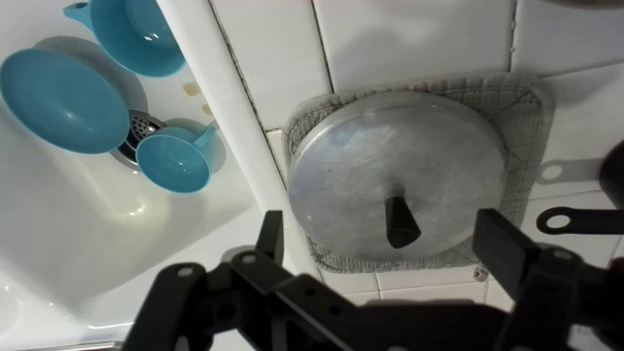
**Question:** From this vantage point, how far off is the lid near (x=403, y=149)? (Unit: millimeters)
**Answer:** about 225 millimeters

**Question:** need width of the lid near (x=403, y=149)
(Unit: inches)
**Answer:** about 5.7 inches

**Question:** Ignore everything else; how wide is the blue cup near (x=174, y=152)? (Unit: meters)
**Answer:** about 0.100 meters

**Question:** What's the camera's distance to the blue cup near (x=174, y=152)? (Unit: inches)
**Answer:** about 19.3 inches

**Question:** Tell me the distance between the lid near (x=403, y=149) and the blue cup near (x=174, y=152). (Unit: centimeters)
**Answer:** about 36.5 centimeters

